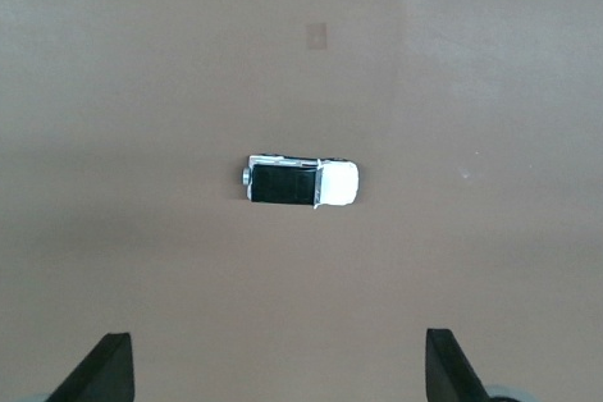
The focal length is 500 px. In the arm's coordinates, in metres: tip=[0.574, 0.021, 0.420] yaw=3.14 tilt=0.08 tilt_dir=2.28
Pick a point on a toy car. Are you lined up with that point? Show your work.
Toy car: pixel (286, 179)
Spot straight below the gripper: (287, 152)
Gap right in the image ≈ -0.002 m
Gap up in the image ≈ -0.024 m
Image right, in the arm's axes = (cos(yaw), sin(yaw)) = (cos(3.14), sin(3.14)) = (-1.000, 0.002)
Image up, in the arm's axes = (-sin(yaw), cos(yaw)) = (-0.002, -1.000)
Move = gap right * image right + gap up * image up = -0.002 * (-1.000, 0.002) + (-0.024) * (-0.002, -1.000) = (0.002, 0.024) m
New position = tip + move = (0.574, 0.021) + (0.002, 0.024) = (0.576, 0.045) m
Length of the move = sqrt(0.002^2 + 0.024^2) = 0.024 m
Lined up (within 0.02 m)? 0.024 >= 0.02, so no
